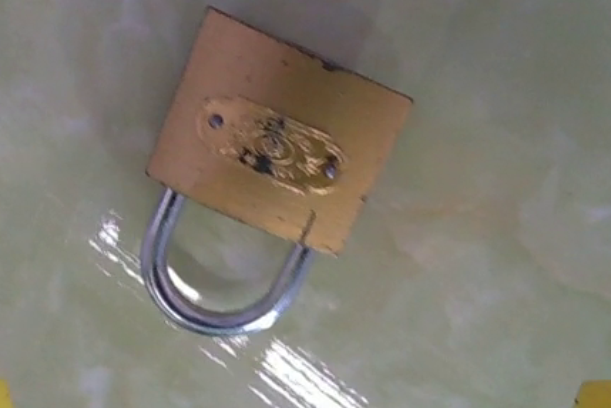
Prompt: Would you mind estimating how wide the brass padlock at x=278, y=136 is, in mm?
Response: 46 millimetres

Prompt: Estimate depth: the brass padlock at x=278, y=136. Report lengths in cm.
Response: 11.9 centimetres

